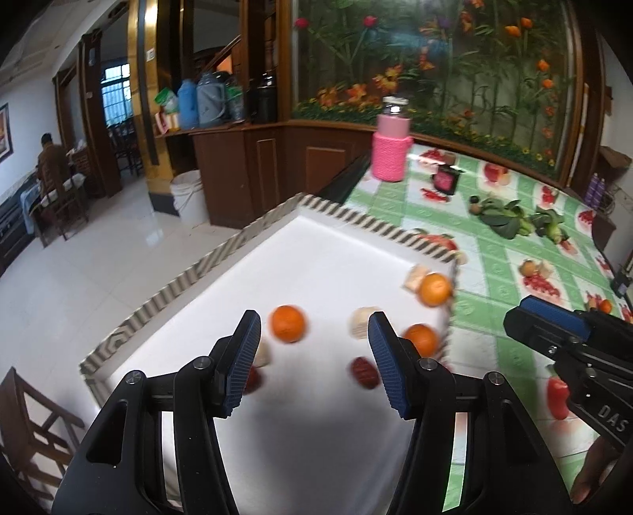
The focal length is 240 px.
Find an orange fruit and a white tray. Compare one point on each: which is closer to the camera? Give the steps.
Orange fruit: at (287, 319), depth ≈ 18.6 cm
White tray: at (315, 442), depth ≈ 13.4 cm
Depths: 13.4 < 18.6
Answer: white tray
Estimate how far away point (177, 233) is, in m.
1.670
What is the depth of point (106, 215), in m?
2.004
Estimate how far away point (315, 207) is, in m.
0.325
